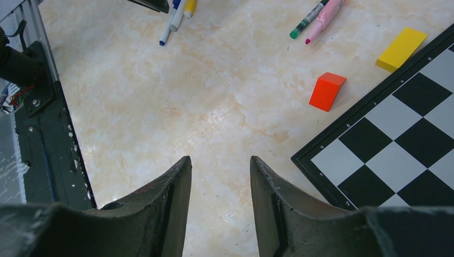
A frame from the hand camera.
the green pen at pixel x=316, y=10 depth value:
31.3cm
viewer distance to the yellow block at pixel x=399, y=51:
25.7cm
remaining stroke from the fingertips to the orange block at pixel x=330, y=81:
13.0cm
the pink pen at pixel x=316, y=31 forward distance from tips along the gripper's axis:
20.7cm
side shift to align with the green pen at pixel x=316, y=10:
Right 12.6cm
